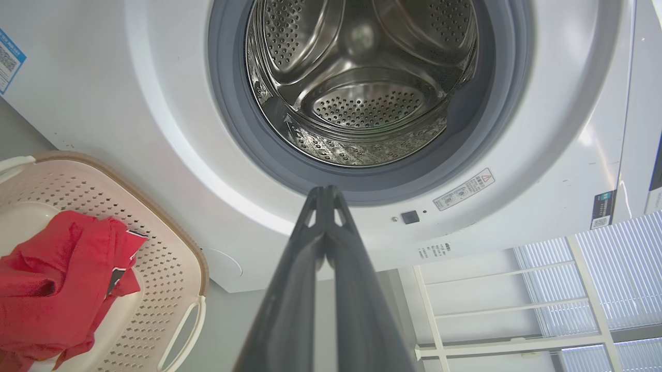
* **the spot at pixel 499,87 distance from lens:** 26 cm
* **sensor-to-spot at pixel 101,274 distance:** 31 cm
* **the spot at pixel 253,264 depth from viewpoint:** 49 cm
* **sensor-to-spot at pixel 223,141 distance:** 35 cm
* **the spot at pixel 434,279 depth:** 213 cm
